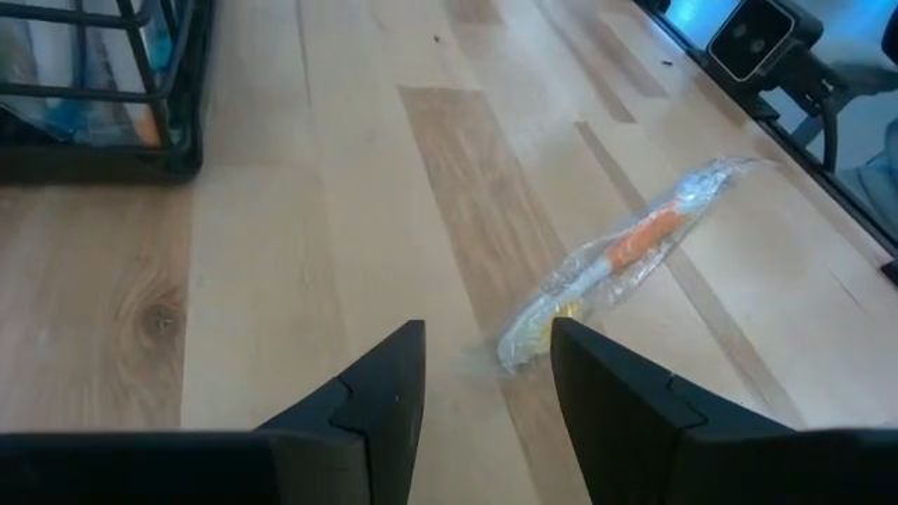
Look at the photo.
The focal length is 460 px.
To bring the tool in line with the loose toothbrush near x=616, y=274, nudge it right.
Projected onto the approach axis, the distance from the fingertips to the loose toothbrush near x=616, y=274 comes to 0.070 m.
